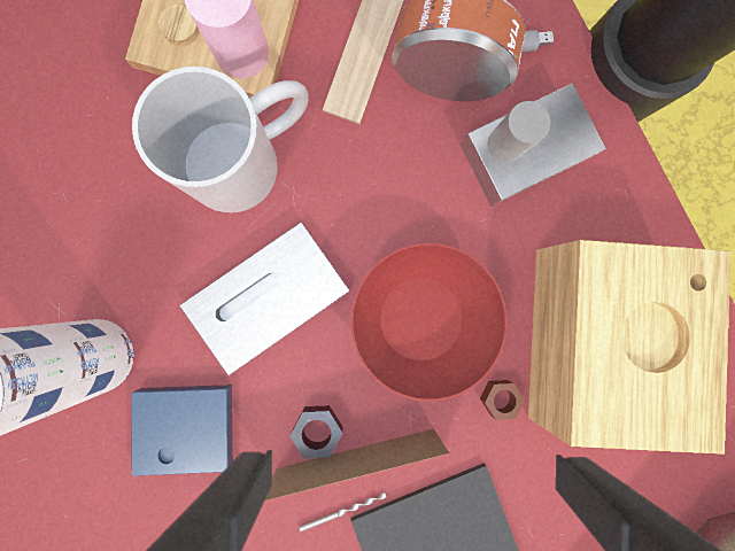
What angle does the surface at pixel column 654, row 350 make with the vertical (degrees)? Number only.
90

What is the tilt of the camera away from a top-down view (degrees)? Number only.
4

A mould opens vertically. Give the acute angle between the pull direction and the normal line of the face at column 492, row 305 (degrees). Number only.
62

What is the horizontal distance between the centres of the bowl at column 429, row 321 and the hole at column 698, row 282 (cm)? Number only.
16.8

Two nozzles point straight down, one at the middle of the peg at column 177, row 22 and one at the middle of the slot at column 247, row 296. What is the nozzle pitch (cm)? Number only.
20.1

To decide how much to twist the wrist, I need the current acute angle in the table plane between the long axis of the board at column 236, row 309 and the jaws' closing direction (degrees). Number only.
36

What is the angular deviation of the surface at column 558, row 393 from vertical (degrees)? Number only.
0

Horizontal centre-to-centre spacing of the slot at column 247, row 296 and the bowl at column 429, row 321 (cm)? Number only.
12.7

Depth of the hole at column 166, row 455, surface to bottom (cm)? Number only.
0.4

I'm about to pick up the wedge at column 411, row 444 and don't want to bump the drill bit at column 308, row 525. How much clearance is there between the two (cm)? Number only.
1.5

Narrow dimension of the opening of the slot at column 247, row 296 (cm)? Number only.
1.1

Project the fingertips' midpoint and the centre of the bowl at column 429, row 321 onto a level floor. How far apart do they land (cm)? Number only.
4.7

